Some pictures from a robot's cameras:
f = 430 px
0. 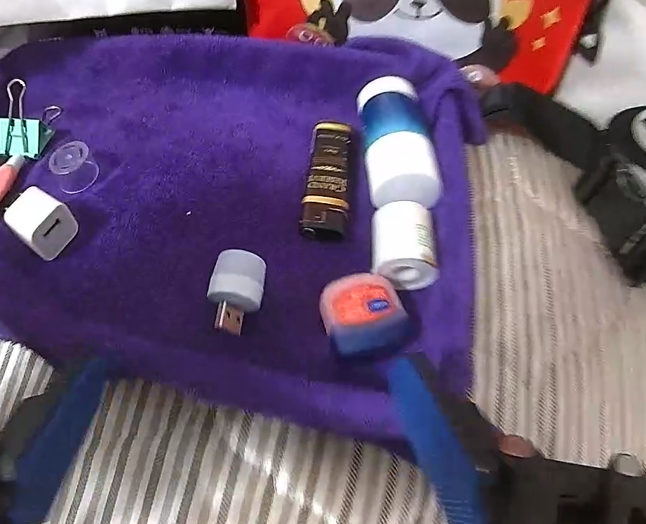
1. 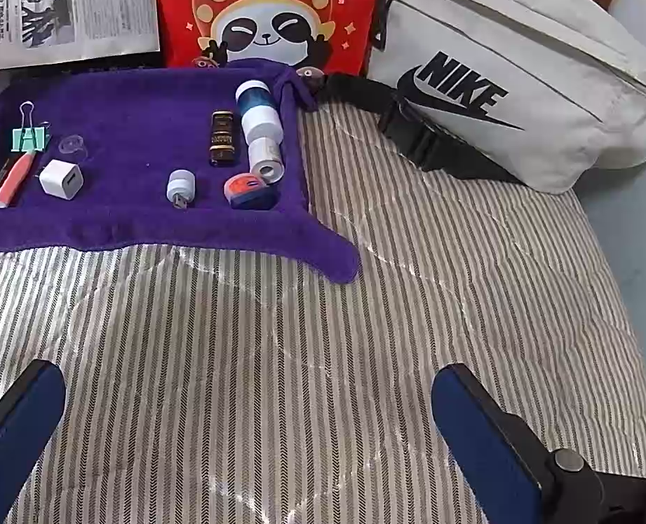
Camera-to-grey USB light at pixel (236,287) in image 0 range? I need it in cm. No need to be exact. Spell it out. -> Eighteen centimetres
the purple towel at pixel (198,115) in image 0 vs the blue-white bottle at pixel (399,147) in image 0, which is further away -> The purple towel
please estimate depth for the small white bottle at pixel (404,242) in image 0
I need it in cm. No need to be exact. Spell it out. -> Nineteen centimetres
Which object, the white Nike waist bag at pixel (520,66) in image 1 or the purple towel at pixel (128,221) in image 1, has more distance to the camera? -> The white Nike waist bag
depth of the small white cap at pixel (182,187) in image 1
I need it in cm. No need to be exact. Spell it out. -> Thirty-three centimetres
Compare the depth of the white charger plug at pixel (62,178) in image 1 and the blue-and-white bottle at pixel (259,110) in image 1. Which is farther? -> The blue-and-white bottle
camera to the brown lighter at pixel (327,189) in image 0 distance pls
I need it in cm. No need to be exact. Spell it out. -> Twenty-two centimetres
